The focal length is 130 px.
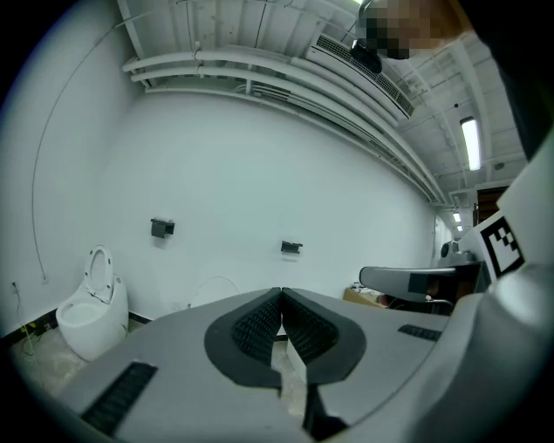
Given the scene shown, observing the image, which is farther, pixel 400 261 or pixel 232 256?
pixel 400 261

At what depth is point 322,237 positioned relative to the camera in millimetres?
1304

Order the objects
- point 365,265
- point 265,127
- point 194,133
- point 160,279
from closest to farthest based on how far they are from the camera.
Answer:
point 160,279 < point 194,133 < point 265,127 < point 365,265

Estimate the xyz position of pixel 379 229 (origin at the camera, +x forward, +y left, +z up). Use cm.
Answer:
(156.5, -143.5, -11.4)

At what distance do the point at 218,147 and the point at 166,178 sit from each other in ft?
1.782

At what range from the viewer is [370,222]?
150.7 cm

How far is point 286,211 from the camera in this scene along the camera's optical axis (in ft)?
3.982

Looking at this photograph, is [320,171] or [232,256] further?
[320,171]

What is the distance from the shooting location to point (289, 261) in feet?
3.959

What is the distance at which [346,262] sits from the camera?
1.385m

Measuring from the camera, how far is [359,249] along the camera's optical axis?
144.5 centimetres

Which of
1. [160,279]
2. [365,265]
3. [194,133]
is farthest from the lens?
[365,265]

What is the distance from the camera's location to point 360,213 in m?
1.460

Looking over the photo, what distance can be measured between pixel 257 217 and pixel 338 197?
903mm

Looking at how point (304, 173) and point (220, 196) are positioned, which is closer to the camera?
point (220, 196)

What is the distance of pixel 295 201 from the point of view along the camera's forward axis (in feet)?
4.061

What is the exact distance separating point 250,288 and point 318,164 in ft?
4.648

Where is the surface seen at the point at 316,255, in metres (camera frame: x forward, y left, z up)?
(1.282, -0.396, -0.340)

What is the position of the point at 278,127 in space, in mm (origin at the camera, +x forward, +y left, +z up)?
(1222, -15, 987)

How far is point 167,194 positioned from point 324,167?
1.544 meters

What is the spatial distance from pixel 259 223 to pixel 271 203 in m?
0.211

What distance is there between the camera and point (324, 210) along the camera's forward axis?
1.321 m

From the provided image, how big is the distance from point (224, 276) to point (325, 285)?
104.0cm
